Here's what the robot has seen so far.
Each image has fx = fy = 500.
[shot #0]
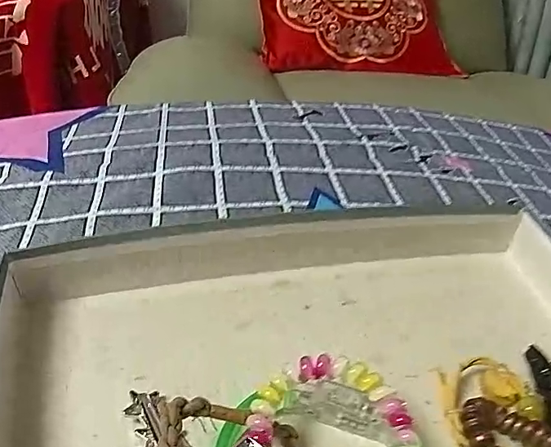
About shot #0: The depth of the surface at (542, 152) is 45.9 cm.
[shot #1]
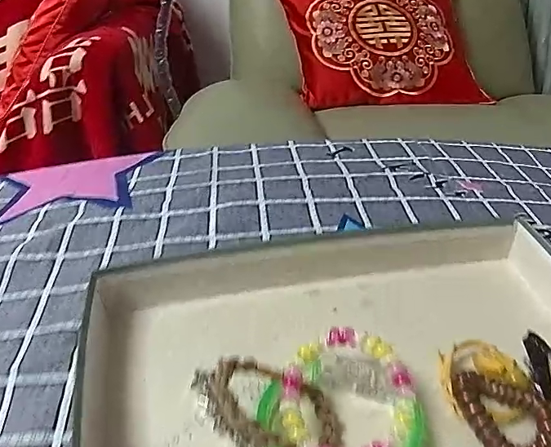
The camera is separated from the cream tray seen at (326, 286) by 31.2 cm.
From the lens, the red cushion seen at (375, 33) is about 99.7 cm away.
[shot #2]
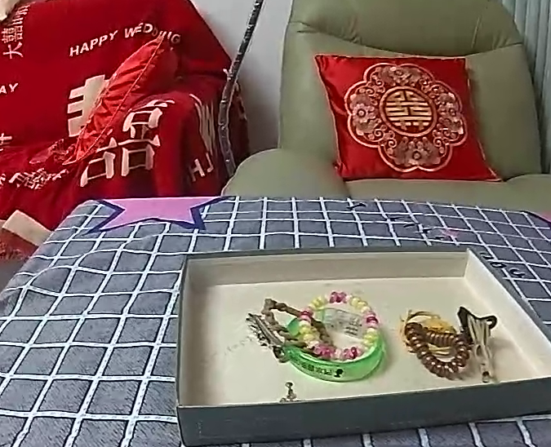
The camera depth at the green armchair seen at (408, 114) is 120.8 cm.
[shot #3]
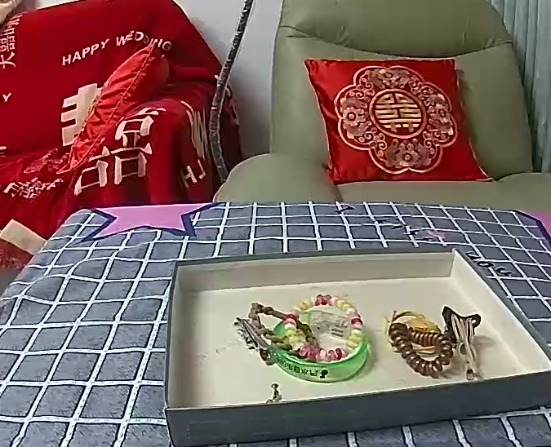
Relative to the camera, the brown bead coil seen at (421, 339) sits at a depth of 38.7 cm.
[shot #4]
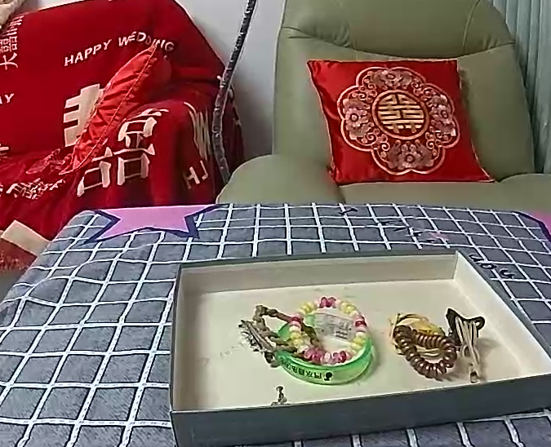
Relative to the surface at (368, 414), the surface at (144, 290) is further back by 19.5 cm.
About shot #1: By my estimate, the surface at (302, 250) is 30.5 cm from the camera.
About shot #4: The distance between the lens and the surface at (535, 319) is 44.4 cm.
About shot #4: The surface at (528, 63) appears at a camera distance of 146.7 cm.
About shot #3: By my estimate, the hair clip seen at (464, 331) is 37.9 cm from the camera.
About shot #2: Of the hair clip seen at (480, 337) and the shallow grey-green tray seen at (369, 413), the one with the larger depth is the hair clip.
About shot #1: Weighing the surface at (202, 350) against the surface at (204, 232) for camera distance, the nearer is the surface at (202, 350).
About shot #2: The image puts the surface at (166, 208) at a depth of 68.0 cm.
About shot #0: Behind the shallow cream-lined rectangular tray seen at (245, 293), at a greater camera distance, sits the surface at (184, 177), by 9.2 cm.
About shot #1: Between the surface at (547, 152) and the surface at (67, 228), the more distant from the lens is the surface at (547, 152).
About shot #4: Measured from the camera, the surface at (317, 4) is 140.7 cm away.
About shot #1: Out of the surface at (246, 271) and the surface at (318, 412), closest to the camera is the surface at (318, 412).
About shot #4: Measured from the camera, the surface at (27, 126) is 156.6 cm away.
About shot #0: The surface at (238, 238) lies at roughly 23.9 cm from the camera.
